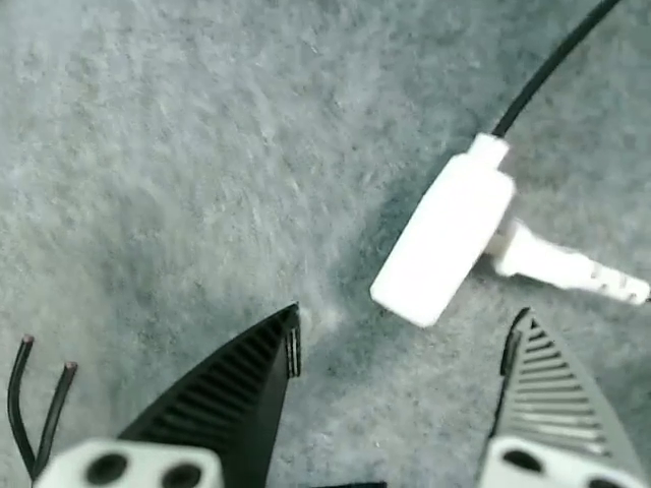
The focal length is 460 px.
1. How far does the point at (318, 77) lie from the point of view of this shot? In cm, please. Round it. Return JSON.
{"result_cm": 14}
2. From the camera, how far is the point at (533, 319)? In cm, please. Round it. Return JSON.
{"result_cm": 11}
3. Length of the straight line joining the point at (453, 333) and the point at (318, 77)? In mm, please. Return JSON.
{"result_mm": 101}
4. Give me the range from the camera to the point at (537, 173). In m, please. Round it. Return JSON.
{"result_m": 0.14}
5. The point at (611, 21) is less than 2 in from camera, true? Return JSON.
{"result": false}
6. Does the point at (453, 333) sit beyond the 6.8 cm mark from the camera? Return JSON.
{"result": true}
